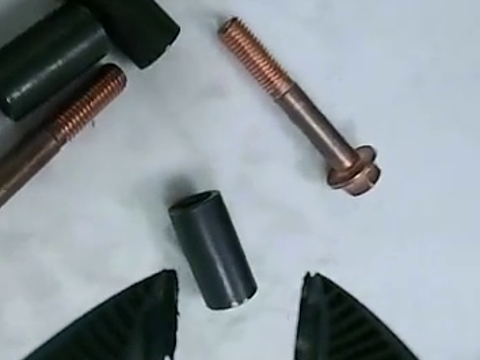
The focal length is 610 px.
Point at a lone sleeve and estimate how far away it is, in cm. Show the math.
Location: (212, 249)
Edges: (191, 196), (234, 306)
Span in pixels = √((234 − 191)² + (306 − 196)²) = 118 px
Actual span ≈ 3.6 cm
Distance = focal length × actual span ÷ span in pixels = 610 × 3.6 ÷ 118 = 18.6 cm
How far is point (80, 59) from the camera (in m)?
0.166
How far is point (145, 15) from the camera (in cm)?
17.2
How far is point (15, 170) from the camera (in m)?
0.163
